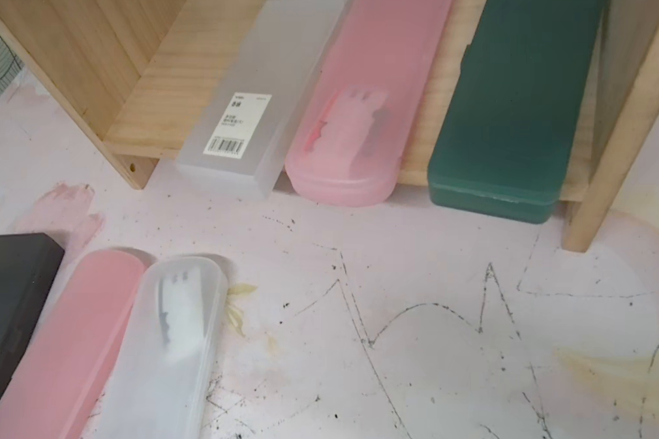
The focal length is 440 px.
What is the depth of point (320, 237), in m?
0.362
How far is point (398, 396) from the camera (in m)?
0.288
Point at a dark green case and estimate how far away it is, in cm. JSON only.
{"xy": [507, 131], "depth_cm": 24.8}
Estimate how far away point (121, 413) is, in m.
0.320
